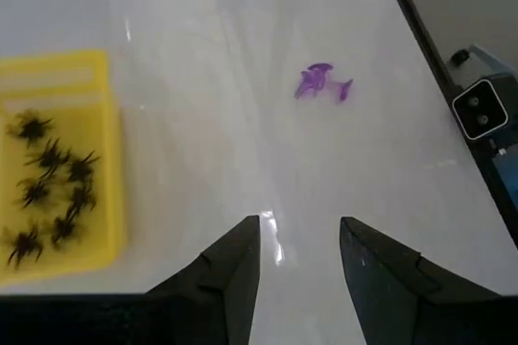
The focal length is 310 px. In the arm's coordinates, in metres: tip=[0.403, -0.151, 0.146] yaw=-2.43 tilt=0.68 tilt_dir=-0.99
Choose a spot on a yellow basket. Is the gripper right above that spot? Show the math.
Yellow basket: pixel (41, 163)
Spot straight below the gripper: (268, 258)
Gap right in the picture ≈ -0.183 m
Gap up in the picture ≈ 0.072 m
Picture right, in the arm's axes = (cos(yaw), sin(yaw)) = (cos(-2.43), sin(-2.43)) = (-0.757, -0.653)
Picture up, in the arm's axes = (-sin(yaw), cos(yaw)) = (0.653, -0.757)
Move = gap right * picture right + gap up * picture up = -0.183 * (-0.757, -0.653) + 0.072 * (0.653, -0.757) = (0.186, 0.065) m
Goal = tip + move = (0.403, -0.151) + (0.186, 0.065) = (0.589, -0.086) m
Length of the move = sqrt(0.186^2 + 0.065^2) = 0.197 m
Lined up (within 0.02 m)? 0.197 >= 0.02, so no
